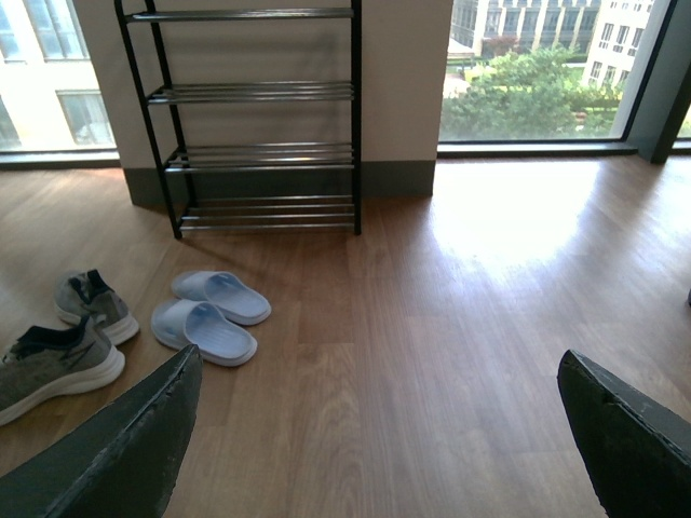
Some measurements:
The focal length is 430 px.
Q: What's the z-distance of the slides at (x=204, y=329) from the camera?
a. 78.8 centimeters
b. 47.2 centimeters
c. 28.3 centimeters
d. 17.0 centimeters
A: a
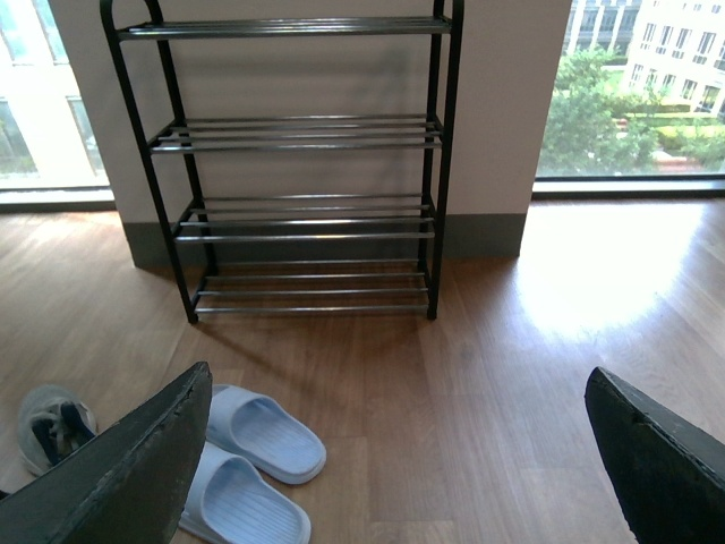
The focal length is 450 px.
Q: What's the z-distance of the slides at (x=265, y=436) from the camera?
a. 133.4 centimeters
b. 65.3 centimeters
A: b
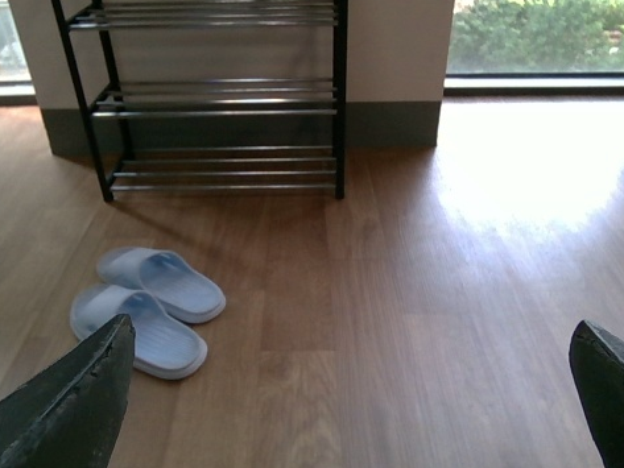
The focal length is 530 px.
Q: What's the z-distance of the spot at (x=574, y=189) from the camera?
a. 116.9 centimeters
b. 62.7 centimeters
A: a
